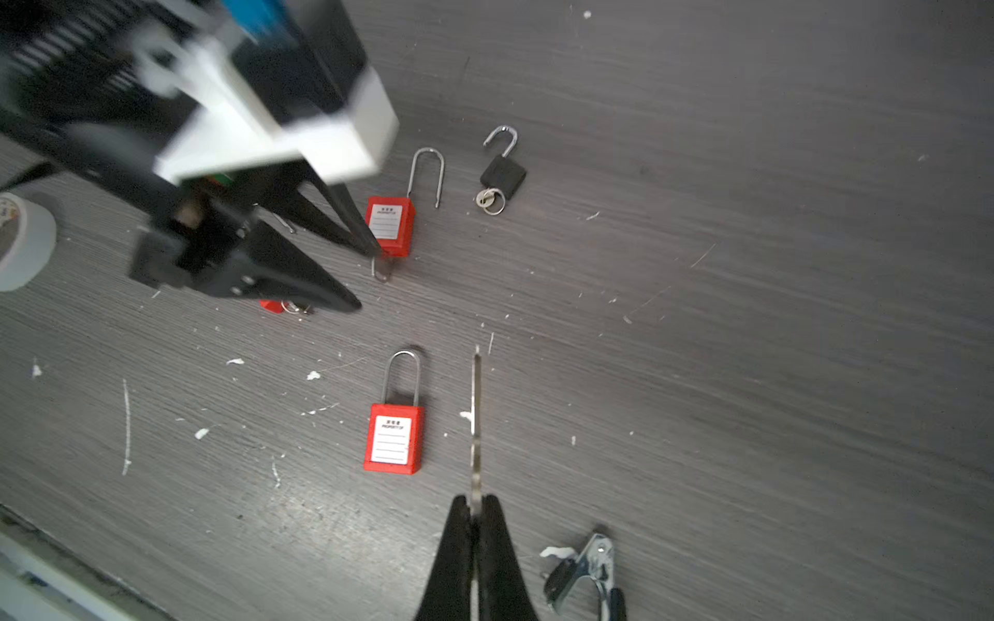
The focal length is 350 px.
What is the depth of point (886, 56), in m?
0.311
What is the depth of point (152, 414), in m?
0.307
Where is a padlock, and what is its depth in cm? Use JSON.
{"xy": [391, 443], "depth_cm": 25.8}
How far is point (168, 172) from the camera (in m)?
0.146
